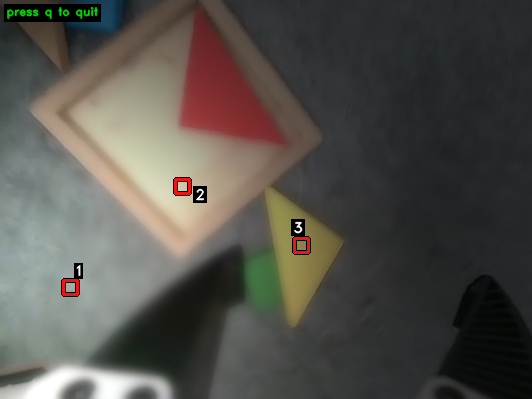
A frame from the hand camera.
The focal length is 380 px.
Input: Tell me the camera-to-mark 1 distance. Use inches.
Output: 9.4
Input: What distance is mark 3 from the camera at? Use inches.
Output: 9.8
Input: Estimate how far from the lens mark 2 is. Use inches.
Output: 9.3
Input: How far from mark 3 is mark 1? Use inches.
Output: 5.9
